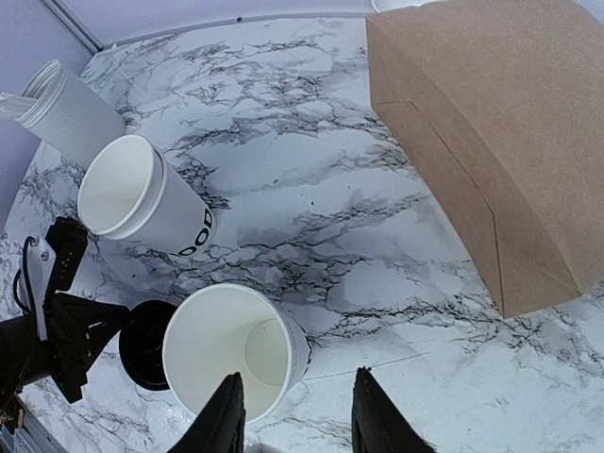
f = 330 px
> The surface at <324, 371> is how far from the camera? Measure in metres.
0.260
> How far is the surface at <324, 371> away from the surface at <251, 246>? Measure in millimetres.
138
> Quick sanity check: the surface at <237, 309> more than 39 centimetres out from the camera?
Nope.
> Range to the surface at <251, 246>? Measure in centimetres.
32.1
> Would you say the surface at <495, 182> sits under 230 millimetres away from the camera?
Yep.
